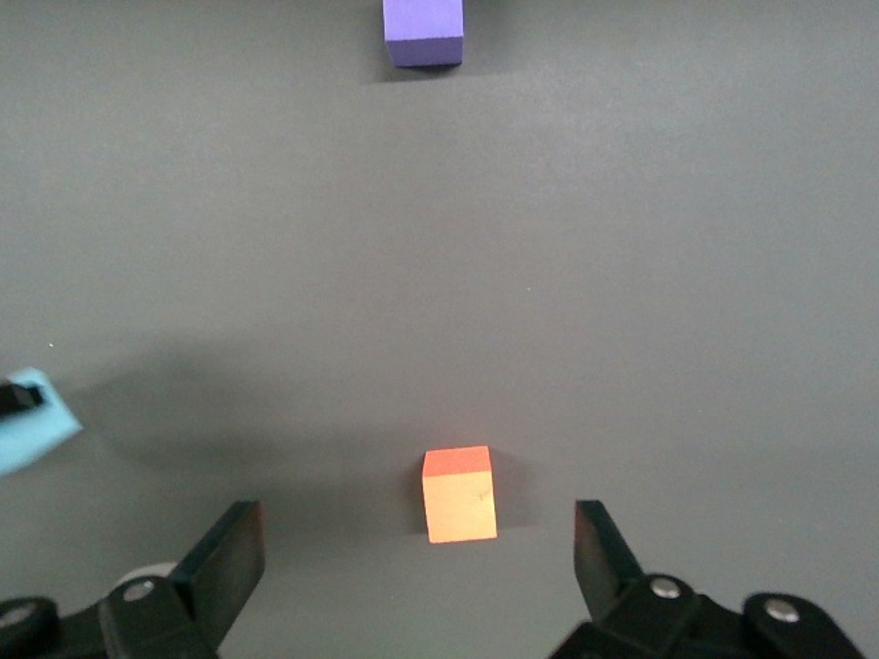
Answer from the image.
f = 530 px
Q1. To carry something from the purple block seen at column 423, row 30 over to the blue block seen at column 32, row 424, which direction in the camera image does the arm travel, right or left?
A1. left

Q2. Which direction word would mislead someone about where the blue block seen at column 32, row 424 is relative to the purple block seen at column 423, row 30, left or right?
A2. right

